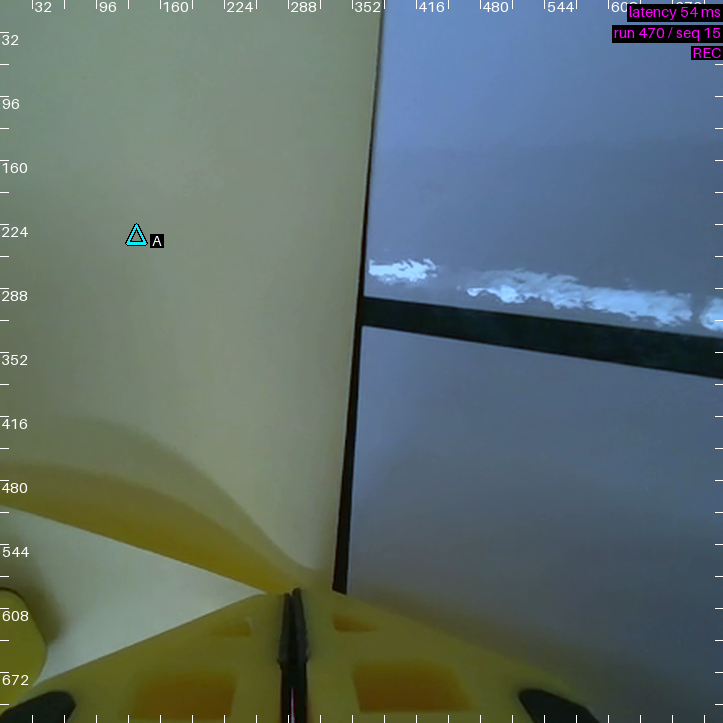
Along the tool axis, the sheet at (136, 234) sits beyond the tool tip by 0.040 m.
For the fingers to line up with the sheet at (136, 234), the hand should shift 0.026 m left.
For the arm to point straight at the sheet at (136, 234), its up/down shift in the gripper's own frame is 0.047 m up.
